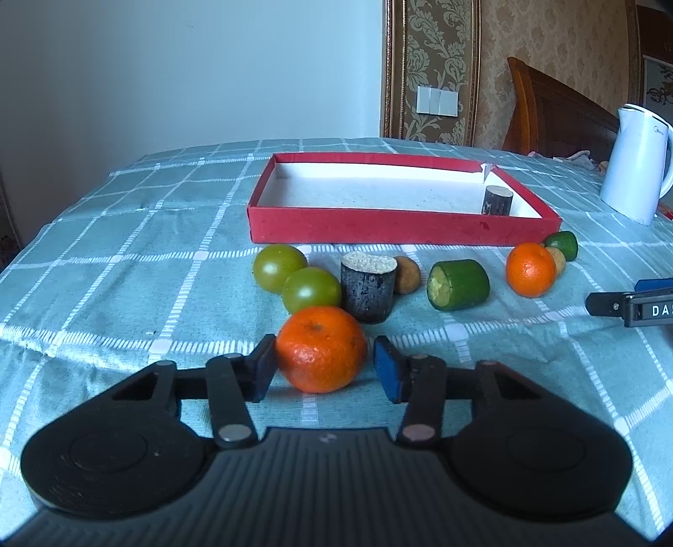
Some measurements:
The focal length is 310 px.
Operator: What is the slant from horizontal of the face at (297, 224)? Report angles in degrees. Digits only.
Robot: 84
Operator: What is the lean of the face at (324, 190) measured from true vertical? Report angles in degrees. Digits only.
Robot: 89
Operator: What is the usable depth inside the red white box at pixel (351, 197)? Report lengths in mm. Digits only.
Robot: 32
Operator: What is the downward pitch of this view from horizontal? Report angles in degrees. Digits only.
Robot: 35
